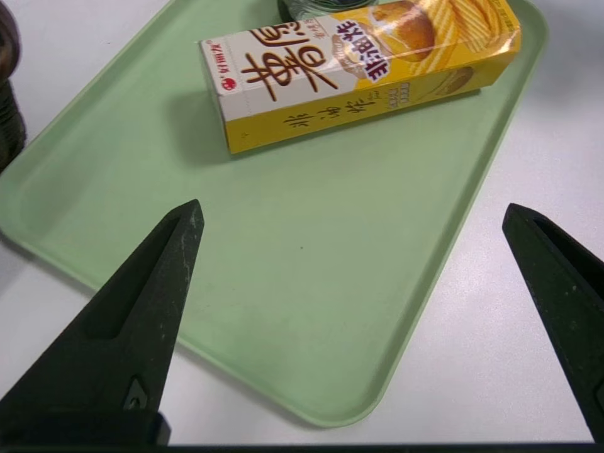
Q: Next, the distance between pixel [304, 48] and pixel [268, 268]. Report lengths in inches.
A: 5.4 inches
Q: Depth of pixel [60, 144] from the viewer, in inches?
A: 10.9 inches
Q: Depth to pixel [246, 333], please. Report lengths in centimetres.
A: 24.7 centimetres
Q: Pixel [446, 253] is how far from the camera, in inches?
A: 10.6 inches
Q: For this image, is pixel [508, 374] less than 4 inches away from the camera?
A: nope
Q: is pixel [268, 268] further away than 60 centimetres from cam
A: nope
